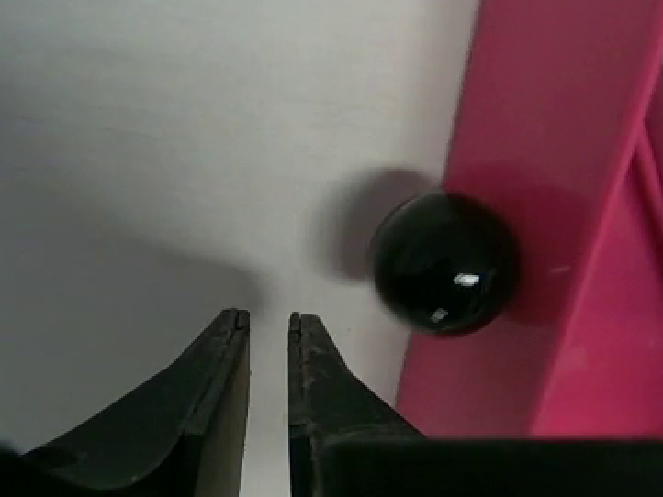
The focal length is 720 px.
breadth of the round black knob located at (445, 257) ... 3 cm
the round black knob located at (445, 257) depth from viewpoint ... 14 cm
